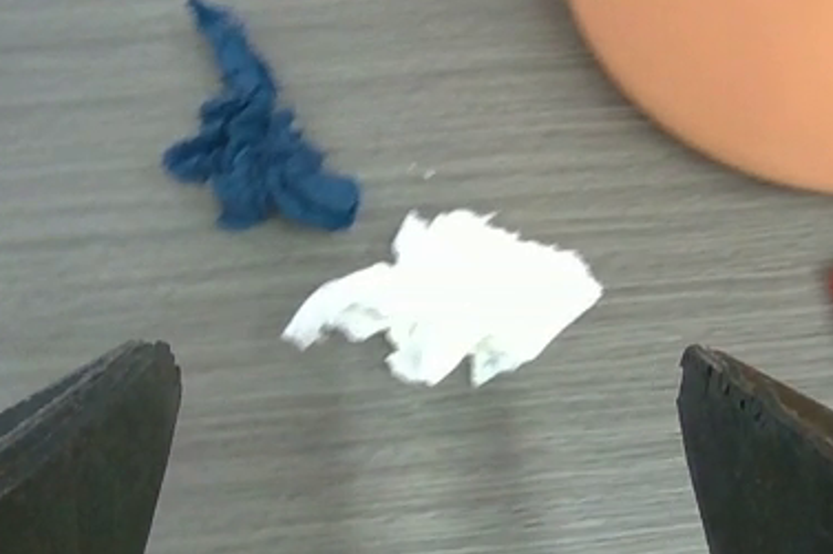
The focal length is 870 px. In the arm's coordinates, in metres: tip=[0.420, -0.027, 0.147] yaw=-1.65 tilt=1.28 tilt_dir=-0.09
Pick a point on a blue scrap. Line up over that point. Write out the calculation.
Blue scrap: pixel (250, 153)
Going straight down, the gripper lands at: (420, 481)
Gap right in the image ≈ -0.055 m
Gap up in the image ≈ 0.098 m
Image right, in the arm's axes = (cos(yaw), sin(yaw)) = (cos(-1.65), sin(-1.65)) = (-0.079, -0.997)
Image up, in the arm's axes = (-sin(yaw), cos(yaw)) = (0.997, -0.079)
Move = gap right × image right + gap up × image up = -0.055 × (-0.079, -0.997) + 0.098 × (0.997, -0.079) = (0.102, 0.047) m
Goal = tip + move = (0.420, -0.027) + (0.102, 0.047) = (0.522, 0.020) m
Distance to move = √(0.102² + 0.047²) = 0.112 m
Lined up already (within 0.02 m)? 0.112 ≥ 0.02, so no
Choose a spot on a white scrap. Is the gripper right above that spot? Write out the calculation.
White scrap: pixel (471, 292)
Going straight down, the gripper lands at: (420, 481)
Gap right in the image ≈ 0.016 m
Gap up in the image ≈ 0.056 m
Image right, in the arm's axes = (cos(yaw), sin(yaw)) = (cos(-1.65), sin(-1.65)) = (-0.079, -0.997)
Image up, in the arm's axes = (-sin(yaw), cos(yaw)) = (0.997, -0.079)
Move = gap right × image right + gap up × image up = 0.016 × (-0.079, -0.997) + 0.056 × (0.997, -0.079) = (0.055, -0.020) m
Goal = tip + move = (0.420, -0.027) + (0.055, -0.020) = (0.475, -0.047) m
Distance to move = √(0.055² + (-0.020)²) = 0.059 m
Lined up (within 0.02 m)? 0.059 ≥ 0.02, so no
